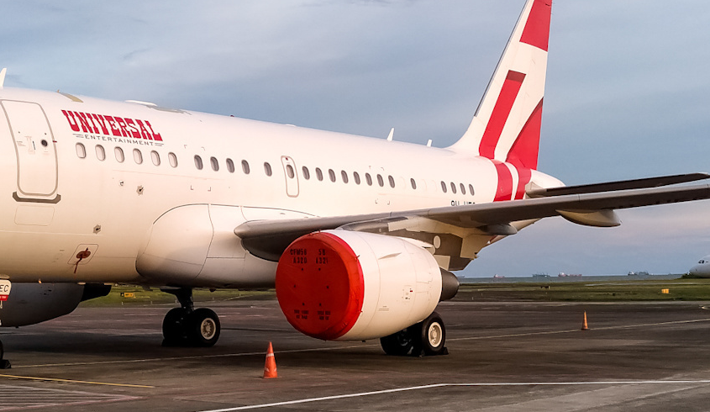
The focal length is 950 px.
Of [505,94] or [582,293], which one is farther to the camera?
[582,293]

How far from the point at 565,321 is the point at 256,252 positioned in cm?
1531

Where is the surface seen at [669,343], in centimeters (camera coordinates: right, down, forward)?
(670, 293, 2000)

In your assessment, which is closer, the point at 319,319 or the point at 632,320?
the point at 319,319

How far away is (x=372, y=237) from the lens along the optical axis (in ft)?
50.5

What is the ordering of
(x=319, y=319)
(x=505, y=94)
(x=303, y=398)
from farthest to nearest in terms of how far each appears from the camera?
1. (x=505, y=94)
2. (x=319, y=319)
3. (x=303, y=398)

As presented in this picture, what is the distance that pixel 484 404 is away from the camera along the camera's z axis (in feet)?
35.0

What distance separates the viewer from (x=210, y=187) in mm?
17062

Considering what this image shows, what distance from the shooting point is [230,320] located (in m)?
32.0

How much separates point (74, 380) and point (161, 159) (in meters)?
4.34

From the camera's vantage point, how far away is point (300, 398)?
1133 cm

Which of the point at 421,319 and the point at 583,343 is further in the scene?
the point at 583,343

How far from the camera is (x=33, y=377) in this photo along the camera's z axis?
13.8 meters

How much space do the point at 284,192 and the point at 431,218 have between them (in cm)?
312

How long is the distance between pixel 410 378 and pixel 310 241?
2.80 meters

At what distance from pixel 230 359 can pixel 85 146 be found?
469cm

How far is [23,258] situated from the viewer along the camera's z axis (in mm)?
14900

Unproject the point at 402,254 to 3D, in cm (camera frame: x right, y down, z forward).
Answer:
(78, 78, 1533)

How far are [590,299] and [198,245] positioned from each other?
37406 mm

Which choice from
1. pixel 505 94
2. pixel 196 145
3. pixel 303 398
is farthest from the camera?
pixel 505 94

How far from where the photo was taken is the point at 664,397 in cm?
1107

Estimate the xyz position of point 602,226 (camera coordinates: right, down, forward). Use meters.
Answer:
(4.53, 0.38, 17.15)

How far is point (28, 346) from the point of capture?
66.4 ft
